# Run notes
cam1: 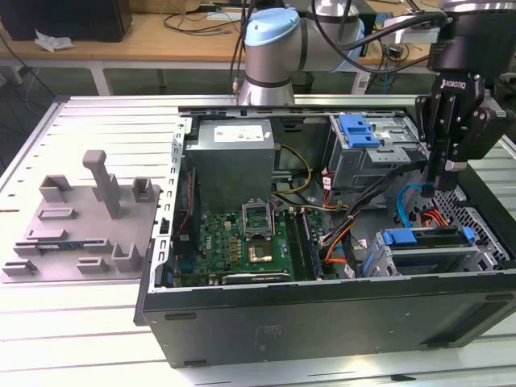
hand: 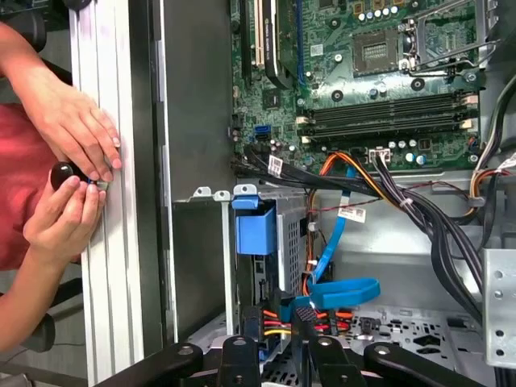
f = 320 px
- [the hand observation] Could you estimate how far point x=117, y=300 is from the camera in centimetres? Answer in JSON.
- {"result_cm": 48.5}
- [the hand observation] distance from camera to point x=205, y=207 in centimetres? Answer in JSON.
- {"result_cm": 32.3}
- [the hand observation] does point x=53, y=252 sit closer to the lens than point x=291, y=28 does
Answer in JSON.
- {"result": false}
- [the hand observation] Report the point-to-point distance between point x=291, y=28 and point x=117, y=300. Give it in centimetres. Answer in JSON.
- {"result_cm": 44.2}
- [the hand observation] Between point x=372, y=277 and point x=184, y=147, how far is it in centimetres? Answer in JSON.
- {"result_cm": 23.7}
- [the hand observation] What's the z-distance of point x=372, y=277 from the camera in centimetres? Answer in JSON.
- {"result_cm": 34.2}
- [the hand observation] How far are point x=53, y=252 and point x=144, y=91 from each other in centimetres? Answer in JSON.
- {"result_cm": 35.8}
